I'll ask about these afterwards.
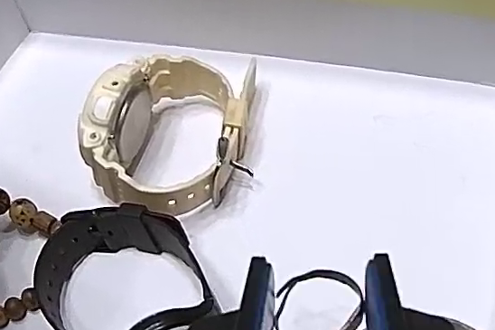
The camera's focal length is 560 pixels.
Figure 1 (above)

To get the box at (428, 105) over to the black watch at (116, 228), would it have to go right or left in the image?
left
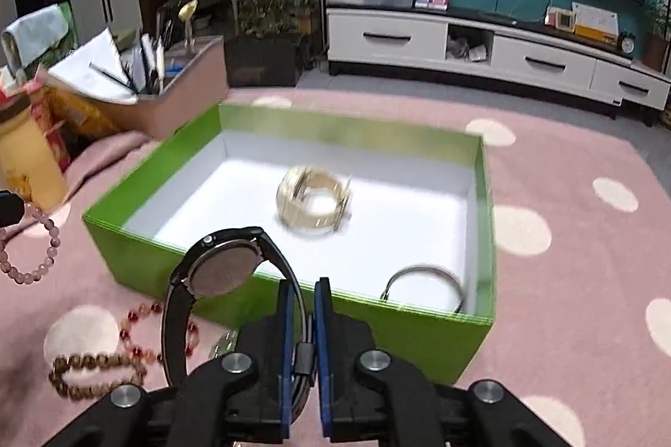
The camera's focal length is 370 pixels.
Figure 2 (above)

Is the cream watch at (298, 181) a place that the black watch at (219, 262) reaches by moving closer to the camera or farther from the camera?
farther
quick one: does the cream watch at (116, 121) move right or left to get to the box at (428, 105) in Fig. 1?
right
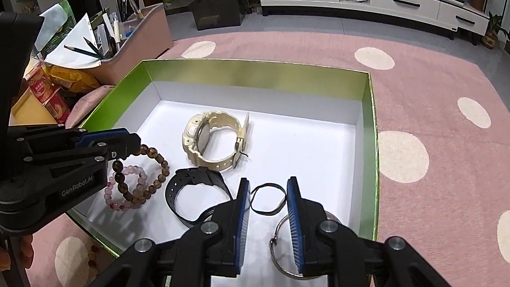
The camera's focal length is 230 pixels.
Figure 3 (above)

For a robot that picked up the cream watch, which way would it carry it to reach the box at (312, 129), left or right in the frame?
right
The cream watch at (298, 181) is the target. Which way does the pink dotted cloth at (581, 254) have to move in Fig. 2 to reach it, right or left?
left
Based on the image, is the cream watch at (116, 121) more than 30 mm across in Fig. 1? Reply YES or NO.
YES
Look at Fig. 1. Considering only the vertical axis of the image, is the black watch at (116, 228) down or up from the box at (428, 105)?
down
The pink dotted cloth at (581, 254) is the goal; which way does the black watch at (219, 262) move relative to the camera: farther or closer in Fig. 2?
farther
